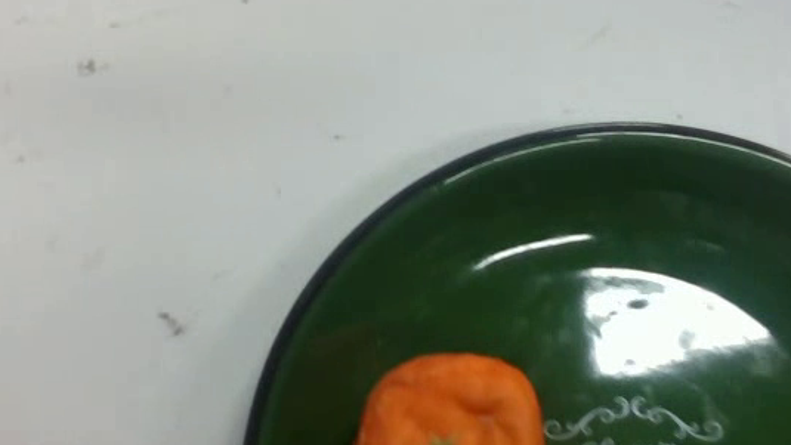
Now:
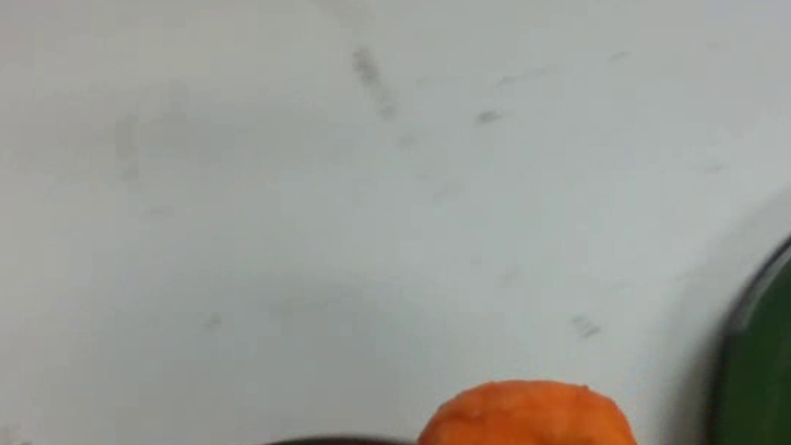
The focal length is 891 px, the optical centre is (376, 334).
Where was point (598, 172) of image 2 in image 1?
[208, 140]
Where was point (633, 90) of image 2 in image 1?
[259, 46]
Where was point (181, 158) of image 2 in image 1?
out of view
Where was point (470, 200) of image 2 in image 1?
[56, 166]
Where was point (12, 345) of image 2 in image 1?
out of view
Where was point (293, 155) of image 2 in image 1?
out of view
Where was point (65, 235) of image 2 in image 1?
out of view
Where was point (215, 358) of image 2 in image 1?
out of view
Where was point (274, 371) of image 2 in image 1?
out of view
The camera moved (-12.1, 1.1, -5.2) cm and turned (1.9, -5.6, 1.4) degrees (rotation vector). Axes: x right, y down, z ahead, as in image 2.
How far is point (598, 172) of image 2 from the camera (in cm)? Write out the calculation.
In image 1: (208, 140)
Lens distortion: small
Without the rotation = (208, 140) rotated by (-1.9, 5.6, -1.4) degrees = (293, 176)
Disparity in x = 293 - 598 = -305 px
Pixels from centre = 293 - 376 = -83 px
Depth = (focal length * move right - pixels from centre * move ahead) / disparity = (891 * (-12.1) - (-83) * (-5.2)) / (-305) = (-10781.1 - 431.6) / (-305) = -11212.7 / (-305) = 36.8 cm
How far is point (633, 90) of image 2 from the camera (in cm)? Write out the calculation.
In image 1: (259, 46)
Lens distortion: small
Without the rotation = (259, 46) rotated by (-1.9, 5.6, -1.4) degrees = (341, 82)
Disparity in x = 341 - 633 = -292 px
Pixels from centre = 341 - 376 = -35 px
Depth = (focal length * move right - pixels from centre * move ahead) / disparity = (891 * (-12.1) - (-35) * (-5.2)) / (-292) = (-10781.1 - 182) / (-292) = -10963.1 / (-292) = 37.5 cm
